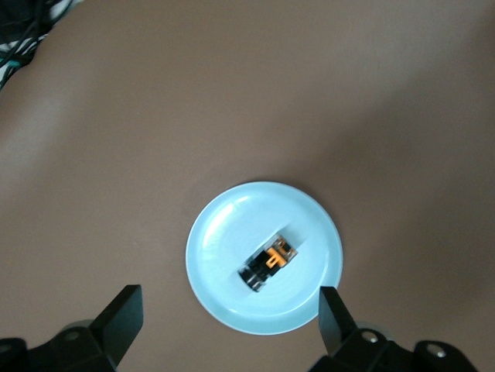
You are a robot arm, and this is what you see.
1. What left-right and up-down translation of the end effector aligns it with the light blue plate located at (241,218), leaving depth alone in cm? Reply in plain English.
The sideways and vertical offset from the gripper's axis to the light blue plate is 0.0cm right and 0.9cm up.
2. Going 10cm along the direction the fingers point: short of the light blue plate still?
yes
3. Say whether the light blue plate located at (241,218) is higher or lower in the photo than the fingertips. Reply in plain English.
In the photo, the light blue plate located at (241,218) appears higher than the fingertips.
